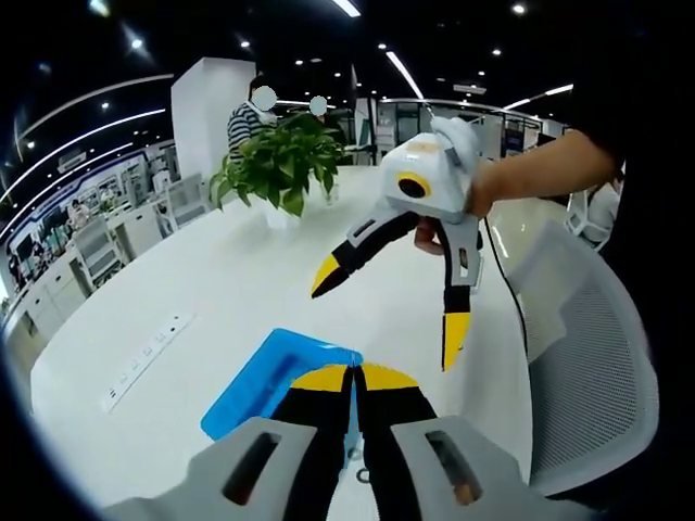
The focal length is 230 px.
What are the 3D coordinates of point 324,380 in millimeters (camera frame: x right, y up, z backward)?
(-12, -52, -90)

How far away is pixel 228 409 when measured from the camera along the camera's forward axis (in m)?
0.189

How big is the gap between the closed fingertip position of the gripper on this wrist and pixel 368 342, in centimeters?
20.8

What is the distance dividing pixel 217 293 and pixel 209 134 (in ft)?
9.442

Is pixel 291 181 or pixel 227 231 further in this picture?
pixel 227 231

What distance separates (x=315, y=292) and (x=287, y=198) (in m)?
0.411

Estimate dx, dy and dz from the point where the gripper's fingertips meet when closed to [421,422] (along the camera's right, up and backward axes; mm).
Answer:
(17, 10, 61)

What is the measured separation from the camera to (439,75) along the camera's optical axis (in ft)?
11.316

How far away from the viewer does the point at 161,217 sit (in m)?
1.800

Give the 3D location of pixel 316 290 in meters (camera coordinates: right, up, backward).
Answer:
(-0.037, -0.030, -0.235)

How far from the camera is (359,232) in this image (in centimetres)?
23.3

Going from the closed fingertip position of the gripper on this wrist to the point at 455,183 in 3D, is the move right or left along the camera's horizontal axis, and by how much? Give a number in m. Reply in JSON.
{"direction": "right", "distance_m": 0.074}

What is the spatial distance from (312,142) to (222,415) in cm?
61.0

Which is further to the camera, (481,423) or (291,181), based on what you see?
(291,181)

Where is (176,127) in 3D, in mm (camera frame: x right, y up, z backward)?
(-2588, 1971, -2180)

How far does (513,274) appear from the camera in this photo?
0.401 metres

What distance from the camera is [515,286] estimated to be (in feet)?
1.247

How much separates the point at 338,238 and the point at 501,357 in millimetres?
471

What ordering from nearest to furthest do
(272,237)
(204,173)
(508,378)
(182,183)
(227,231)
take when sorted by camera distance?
(508,378), (272,237), (227,231), (182,183), (204,173)

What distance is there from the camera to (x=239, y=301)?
1.324ft

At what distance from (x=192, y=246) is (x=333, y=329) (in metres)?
0.616

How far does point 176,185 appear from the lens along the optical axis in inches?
70.03

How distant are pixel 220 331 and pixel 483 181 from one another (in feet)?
1.422

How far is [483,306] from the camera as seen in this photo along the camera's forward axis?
349mm

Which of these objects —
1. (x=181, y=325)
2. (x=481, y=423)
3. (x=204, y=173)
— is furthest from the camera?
(x=204, y=173)

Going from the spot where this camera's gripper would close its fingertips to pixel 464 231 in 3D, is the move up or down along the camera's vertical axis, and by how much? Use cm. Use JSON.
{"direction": "up", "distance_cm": 8.5}

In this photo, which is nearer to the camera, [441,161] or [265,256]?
[441,161]
